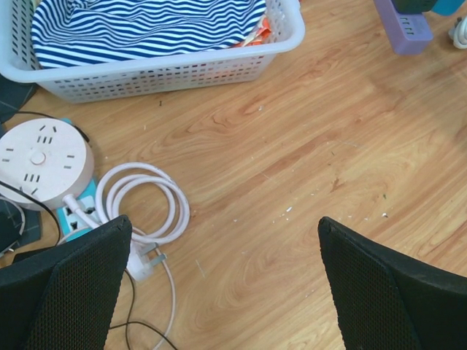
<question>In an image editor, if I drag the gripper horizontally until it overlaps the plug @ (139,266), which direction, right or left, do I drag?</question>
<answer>left</answer>
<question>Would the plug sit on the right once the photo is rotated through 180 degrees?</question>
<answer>yes</answer>
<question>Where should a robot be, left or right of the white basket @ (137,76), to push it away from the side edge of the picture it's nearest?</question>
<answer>left</answer>
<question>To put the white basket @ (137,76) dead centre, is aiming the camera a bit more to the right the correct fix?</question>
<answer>no</answer>
